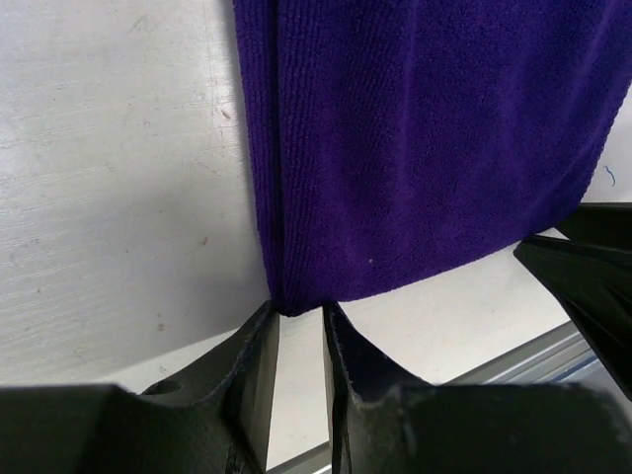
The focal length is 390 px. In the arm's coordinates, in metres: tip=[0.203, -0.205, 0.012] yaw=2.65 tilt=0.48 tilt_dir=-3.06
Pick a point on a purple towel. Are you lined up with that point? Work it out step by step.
Purple towel: at (425, 132)
Spot straight below the gripper: (301, 303)
Gap right in the picture ≈ 0.049 m
Gap up in the picture ≈ 0.059 m
Picture right, in the arm's axes = (cos(yaw), sin(yaw)) = (cos(2.65), sin(2.65)) = (-0.882, 0.472)
Picture up, in the arm's axes = (-sin(yaw), cos(yaw)) = (-0.472, -0.882)
Move = gap right × picture right + gap up × picture up = 0.049 × (-0.882, 0.472) + 0.059 × (-0.472, -0.882) = (-0.071, -0.029) m
Goal = tip + move = (0.203, -0.205) + (-0.071, -0.029) = (0.132, -0.234) m
Length of the move = √((-0.071)² + (-0.029)²) = 0.077 m
Lined up (within 0.02 m)? 0.077 ≥ 0.02, so no
